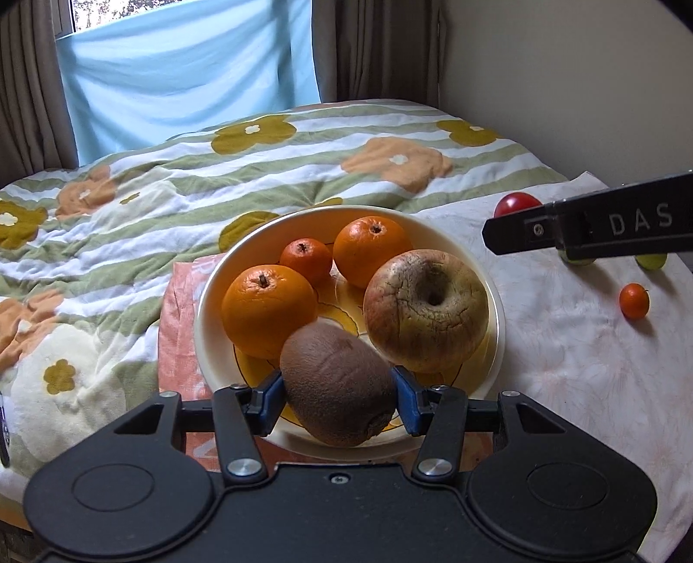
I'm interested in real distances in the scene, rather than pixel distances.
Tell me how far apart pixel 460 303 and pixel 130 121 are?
58.81 inches

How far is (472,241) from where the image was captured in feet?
0.933

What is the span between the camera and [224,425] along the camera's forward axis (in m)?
0.080

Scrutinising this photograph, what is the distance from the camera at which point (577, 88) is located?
63.4 centimetres

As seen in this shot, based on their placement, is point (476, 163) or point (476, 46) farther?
point (476, 46)

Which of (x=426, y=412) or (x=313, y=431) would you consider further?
(x=313, y=431)

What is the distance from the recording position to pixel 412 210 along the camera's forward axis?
649 mm

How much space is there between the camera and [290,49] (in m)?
1.094

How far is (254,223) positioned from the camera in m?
0.614

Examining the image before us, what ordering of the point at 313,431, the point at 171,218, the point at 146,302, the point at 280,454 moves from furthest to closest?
the point at 171,218, the point at 146,302, the point at 280,454, the point at 313,431

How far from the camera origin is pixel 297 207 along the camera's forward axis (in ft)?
2.166

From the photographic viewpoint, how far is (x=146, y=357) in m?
0.412

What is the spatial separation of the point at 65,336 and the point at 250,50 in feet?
4.219

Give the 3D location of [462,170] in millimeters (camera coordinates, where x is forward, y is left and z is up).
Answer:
(754, -323, 344)

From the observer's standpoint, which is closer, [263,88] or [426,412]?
[426,412]

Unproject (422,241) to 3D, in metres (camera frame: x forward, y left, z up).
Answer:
(0.249, -0.066, 0.047)

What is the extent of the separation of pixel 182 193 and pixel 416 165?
58.7 centimetres

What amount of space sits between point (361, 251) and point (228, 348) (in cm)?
10.9

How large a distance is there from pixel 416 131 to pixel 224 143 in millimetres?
597

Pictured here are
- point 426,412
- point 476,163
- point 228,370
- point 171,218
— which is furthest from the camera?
point 476,163

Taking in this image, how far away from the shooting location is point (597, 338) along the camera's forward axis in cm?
21.1

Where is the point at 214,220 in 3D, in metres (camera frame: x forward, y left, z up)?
(0.635, 0.266, 0.173)

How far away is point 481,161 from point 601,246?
845mm
